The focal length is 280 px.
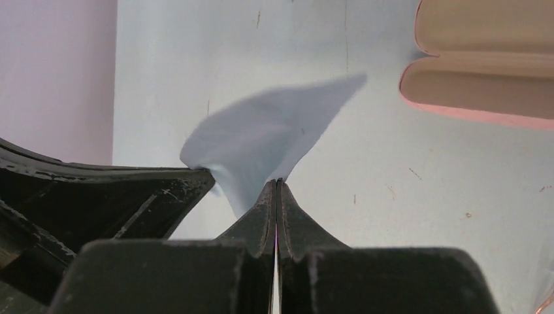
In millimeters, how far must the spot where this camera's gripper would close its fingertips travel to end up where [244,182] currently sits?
43

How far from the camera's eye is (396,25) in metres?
0.27

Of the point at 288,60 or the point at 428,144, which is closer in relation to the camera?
the point at 428,144

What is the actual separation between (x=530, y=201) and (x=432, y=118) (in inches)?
4.04

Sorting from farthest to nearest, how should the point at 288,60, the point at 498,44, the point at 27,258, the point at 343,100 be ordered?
the point at 288,60
the point at 343,100
the point at 498,44
the point at 27,258

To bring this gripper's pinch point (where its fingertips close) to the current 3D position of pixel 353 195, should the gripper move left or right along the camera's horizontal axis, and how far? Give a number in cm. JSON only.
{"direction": "right", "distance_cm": 8.2}

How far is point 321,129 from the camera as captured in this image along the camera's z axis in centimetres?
32.1

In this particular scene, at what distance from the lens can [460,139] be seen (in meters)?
0.25

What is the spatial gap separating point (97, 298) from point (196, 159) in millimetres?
160

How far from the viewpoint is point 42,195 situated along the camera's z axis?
122mm

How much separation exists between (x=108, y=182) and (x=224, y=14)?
1.037ft

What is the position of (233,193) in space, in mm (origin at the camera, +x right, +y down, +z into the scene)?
(-30, 24, 186)

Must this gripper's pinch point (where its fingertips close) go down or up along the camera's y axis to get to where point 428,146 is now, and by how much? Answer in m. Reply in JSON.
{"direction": "up", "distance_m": 0.027}

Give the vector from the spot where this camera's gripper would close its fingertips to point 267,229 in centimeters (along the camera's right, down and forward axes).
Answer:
(-0.2, 0.5, -6.4)

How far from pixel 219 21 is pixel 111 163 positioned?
366 millimetres

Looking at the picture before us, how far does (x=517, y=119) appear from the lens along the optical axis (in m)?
0.21

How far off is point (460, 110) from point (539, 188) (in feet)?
0.30

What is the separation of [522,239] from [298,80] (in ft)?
0.86

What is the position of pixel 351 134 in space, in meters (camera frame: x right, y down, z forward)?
(0.077, -0.024, 0.304)

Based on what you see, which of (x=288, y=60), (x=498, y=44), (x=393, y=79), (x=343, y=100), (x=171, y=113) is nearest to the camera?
(x=498, y=44)

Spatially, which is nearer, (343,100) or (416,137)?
(416,137)

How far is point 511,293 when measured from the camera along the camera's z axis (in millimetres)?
243

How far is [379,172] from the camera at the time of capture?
292 millimetres

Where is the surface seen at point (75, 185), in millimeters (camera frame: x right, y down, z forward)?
(-96, 13, 131)

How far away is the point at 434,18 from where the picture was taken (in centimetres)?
24.3

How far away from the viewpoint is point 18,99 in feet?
1.51

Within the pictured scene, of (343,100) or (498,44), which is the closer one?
(498,44)
